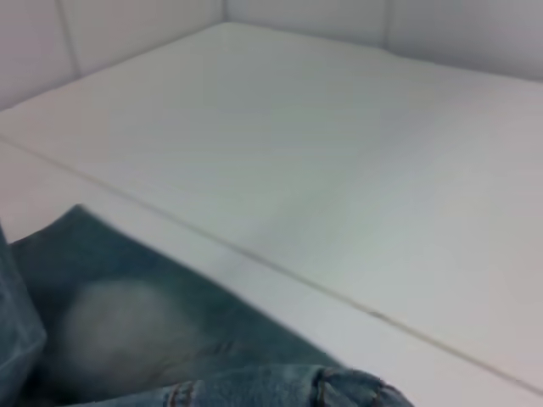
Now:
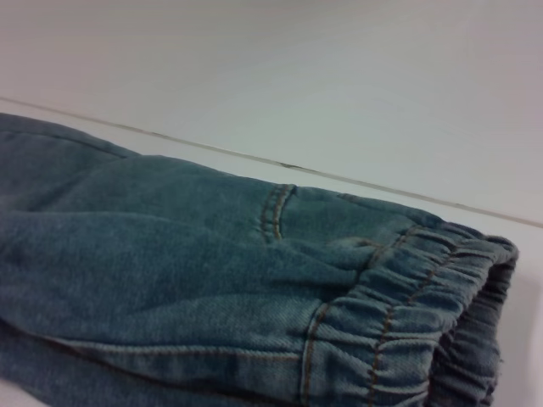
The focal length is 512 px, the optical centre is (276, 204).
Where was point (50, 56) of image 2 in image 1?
[199, 165]
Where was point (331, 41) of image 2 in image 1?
[439, 162]
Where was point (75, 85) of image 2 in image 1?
[218, 201]
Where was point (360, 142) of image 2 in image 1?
[450, 297]
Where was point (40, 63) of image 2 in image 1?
[192, 172]
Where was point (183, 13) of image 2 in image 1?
[308, 117]
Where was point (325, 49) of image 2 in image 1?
[432, 172]
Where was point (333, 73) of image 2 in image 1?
[435, 205]
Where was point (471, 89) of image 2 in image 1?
out of view
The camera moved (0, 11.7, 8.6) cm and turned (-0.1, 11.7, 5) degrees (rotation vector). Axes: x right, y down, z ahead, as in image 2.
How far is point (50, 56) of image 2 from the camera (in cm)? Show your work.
Same point in image 1: (199, 165)
Lens distortion: small
Without the rotation = (199, 165) rotated by (0.1, -11.7, -5) degrees = (84, 174)
Shift in y = 174 - 56 = 118 px
Pixels from centre = 174 - 204 = -30 px
Depth = (focal length * move down - pixels from centre * move ahead) / shift = (512 * 11.7 - (-30) * 8.6) / 118 = (5990.4 - (-258)) / 118 = 6248.4 / 118 = 53.0 cm
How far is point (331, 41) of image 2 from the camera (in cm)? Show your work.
Same point in image 1: (439, 162)
Lens distortion: small
Without the rotation = (439, 162) rotated by (0.1, -11.7, -5) degrees = (326, 154)
Shift in y = 154 - 41 = 113 px
Pixels from centre = 154 - 204 = -50 px
Depth = (focal length * move down - pixels from centre * move ahead) / shift = (512 * 11.7 - (-50) * 8.6) / 113 = (5990.4 - (-430)) / 113 = 6420.4 / 113 = 56.8 cm
